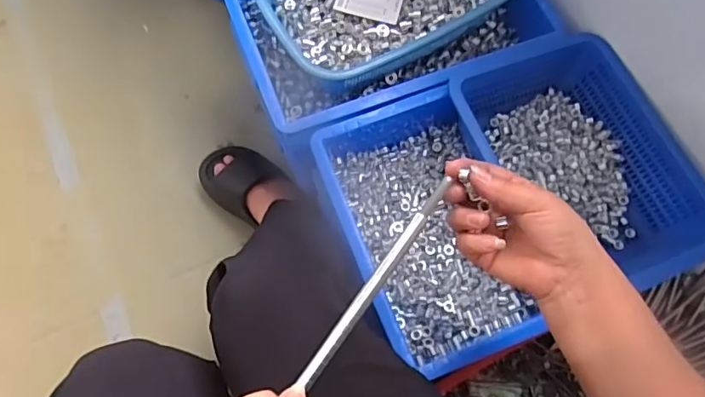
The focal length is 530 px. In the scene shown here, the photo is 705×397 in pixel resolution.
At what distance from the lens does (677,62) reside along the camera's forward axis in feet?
2.129

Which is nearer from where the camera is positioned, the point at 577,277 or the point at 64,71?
the point at 577,277

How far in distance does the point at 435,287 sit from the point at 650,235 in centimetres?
28.8

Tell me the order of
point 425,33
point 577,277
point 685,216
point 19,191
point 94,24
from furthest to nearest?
point 94,24, point 19,191, point 425,33, point 685,216, point 577,277

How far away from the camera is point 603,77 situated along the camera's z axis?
0.685 meters

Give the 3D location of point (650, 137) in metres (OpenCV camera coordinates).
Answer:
(0.370, -0.077, 0.651)

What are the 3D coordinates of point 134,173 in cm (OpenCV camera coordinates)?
(-38.7, -4.7, 94.2)

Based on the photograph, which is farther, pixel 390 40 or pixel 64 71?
pixel 64 71

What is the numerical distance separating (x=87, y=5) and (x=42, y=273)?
0.542 m

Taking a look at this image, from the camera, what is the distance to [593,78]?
702mm

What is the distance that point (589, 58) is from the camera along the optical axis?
0.697 m

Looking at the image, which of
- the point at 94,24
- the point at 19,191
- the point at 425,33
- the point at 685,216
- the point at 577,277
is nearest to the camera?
the point at 577,277

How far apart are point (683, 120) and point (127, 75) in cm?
92.6

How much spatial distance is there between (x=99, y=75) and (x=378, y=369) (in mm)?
823

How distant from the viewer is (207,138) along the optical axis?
97.5 cm

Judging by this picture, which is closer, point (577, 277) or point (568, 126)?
point (577, 277)

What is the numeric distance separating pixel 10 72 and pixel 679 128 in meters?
1.127

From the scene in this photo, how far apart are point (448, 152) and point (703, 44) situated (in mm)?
322

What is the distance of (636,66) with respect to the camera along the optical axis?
71.0cm

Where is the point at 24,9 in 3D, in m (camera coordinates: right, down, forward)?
(-0.661, -0.381, 1.044)

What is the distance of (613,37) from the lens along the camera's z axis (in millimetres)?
732

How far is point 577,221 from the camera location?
400 millimetres

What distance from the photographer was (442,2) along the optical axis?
744mm
